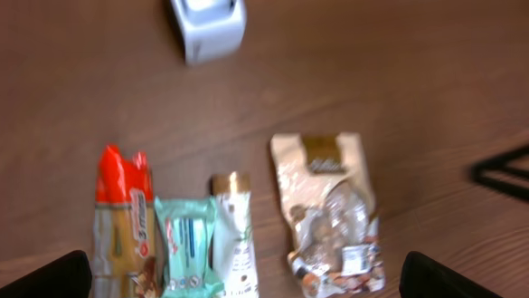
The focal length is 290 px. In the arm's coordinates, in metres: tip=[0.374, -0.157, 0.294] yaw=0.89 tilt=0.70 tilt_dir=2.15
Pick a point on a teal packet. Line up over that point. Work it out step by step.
Teal packet: at (186, 216)
Spot straight below the gripper: (183, 234)
Offset right in the picture ≈ 0.005 m
Offset up in the picture ≈ 0.023 m
Picture right, in the arm's axes = (cos(yaw), sin(yaw)) = (cos(0.89), sin(0.89)) = (0.629, 0.777)
Picture up, in the arm's axes = (-sin(yaw), cos(yaw)) = (-0.777, 0.629)
Move = offset right × picture right + offset up × picture up = 0.005 × (0.629, 0.777) + 0.023 × (-0.777, 0.629) = (-0.015, 0.018) m
New position = tip + move = (0.374, -0.157) + (-0.015, 0.018) = (0.359, -0.139) m
Length of the move = √((-0.015)² + 0.018²) = 0.023 m
Lined up before the move (within 0.02 m)? 0.023 ≥ 0.02, so no
